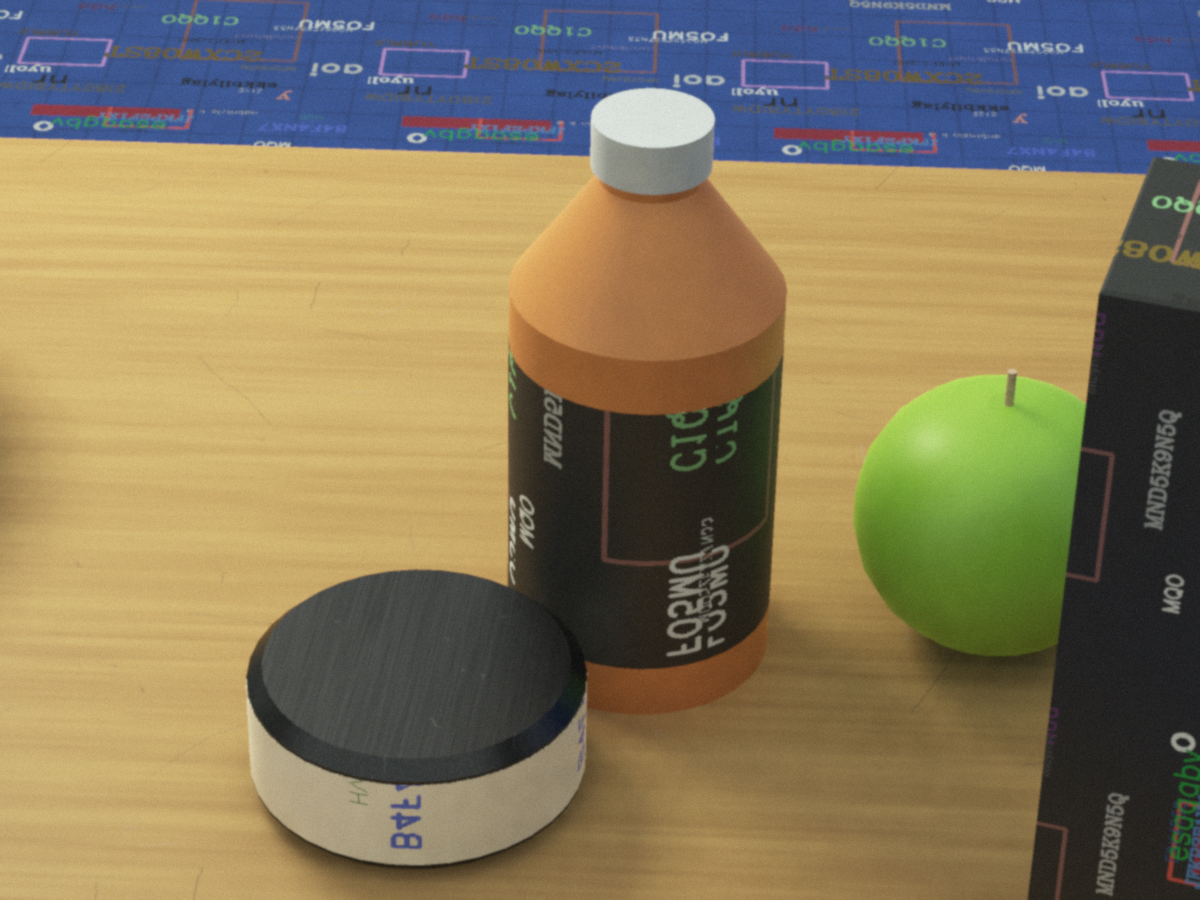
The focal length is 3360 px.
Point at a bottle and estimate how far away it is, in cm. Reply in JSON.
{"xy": [647, 415], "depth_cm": 82.3}
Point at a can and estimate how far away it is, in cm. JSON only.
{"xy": [417, 718], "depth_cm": 81.7}
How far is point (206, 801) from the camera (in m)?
0.844
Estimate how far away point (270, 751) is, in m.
0.821
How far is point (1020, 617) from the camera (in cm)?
86.5
